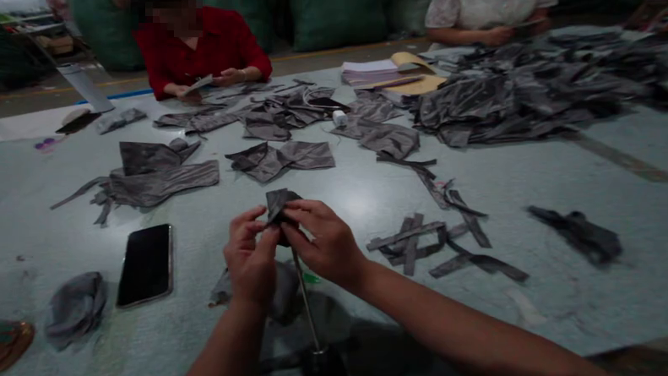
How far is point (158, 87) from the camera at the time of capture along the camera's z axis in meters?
0.859

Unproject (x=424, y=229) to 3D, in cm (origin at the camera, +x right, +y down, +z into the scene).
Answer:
(14.3, 8.7, 47.2)

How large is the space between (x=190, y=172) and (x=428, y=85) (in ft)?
2.680

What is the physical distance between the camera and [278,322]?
1.188 feet

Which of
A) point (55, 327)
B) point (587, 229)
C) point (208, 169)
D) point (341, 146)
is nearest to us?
point (55, 327)

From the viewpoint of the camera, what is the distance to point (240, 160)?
22.03 inches

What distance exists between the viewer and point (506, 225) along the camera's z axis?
48.6cm

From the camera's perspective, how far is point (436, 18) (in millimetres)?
1140

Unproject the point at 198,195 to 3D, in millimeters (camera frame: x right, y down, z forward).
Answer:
(-297, 24, 533)

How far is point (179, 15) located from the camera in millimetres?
809

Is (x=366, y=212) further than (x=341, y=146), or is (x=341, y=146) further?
(x=341, y=146)

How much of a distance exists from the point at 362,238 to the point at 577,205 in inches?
14.55

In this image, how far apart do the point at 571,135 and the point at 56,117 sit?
169.7cm

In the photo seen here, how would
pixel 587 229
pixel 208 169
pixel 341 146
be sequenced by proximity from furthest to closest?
1. pixel 341 146
2. pixel 208 169
3. pixel 587 229

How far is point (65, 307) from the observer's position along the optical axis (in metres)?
0.345

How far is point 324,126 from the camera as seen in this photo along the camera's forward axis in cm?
72.2

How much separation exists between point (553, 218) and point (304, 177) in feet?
1.374

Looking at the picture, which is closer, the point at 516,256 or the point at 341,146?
the point at 516,256

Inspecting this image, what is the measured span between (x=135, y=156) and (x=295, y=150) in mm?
379

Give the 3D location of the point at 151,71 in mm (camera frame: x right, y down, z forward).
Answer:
(-708, -599, 836)

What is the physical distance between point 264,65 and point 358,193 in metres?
0.867

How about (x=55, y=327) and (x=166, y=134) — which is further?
(x=166, y=134)

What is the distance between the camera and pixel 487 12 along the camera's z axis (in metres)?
1.083
